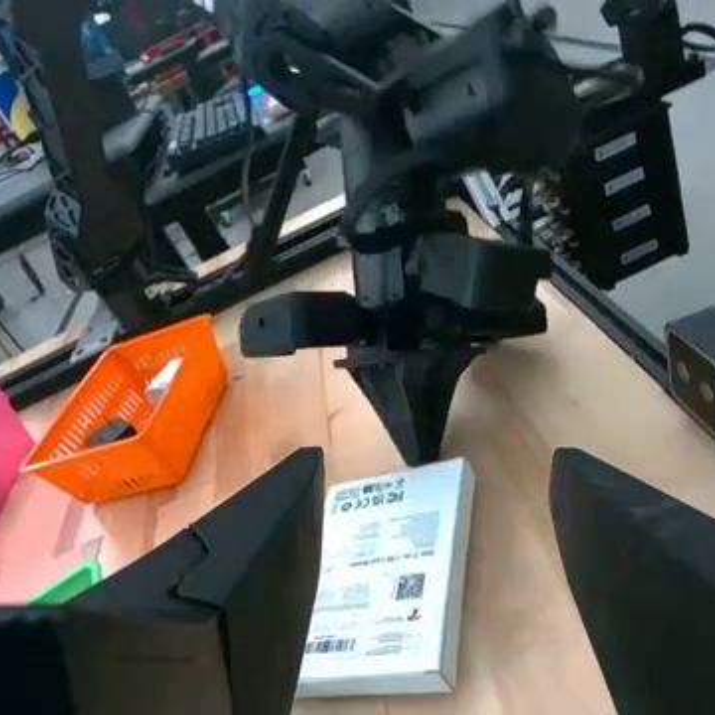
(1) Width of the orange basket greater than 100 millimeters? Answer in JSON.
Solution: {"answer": true}
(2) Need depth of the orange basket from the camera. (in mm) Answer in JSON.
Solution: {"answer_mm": 447}
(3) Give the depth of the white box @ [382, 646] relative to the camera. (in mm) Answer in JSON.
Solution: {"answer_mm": 267}
